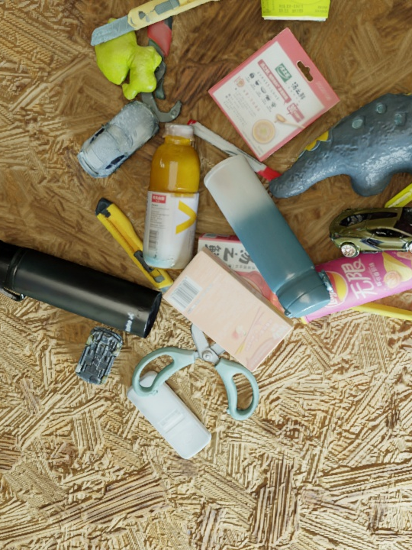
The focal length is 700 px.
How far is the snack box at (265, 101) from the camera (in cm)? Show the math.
Edge pixels: (233, 126), (313, 63)
Real span parallel to the image plane ≈ 13.0 cm
Apparent span = sqrt((313 - 233)^2 + (126 - 63)^2) = 102 px
Distance = focal length * real span / apparent span = 700 * 13.0 / 102 = 89.2 cm
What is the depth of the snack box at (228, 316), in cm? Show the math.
Edge pixels: (182, 271), (275, 349)
Real span parallel to the image plane ≈ 15.9 cm
Apparent span = sqrt((275 - 182)^2 + (349 - 271)^2) = 121 px
Distance = focal length * real span / apparent span = 700 * 15.9 / 121 = 92.0 cm
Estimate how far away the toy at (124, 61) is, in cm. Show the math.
Edge pixels: (126, 33), (149, 92)
Real span parallel to the image plane ≈ 8.2 cm
Apparent span = sqrt((149 - 126)^2 + (92 - 33)^2) = 63 px
Distance = focal length * real span / apparent span = 700 * 8.2 / 63 = 91.1 cm
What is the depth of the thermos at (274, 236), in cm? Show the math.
Edge pixels: (221, 161), (316, 311)
Real span parallel to the image plane ≈ 22.3 cm
Apparent span = sqrt((316 - 221)^2 + (311 - 161)^2) = 178 px
Distance = focal length * real span / apparent span = 700 * 22.3 / 178 = 87.7 cm
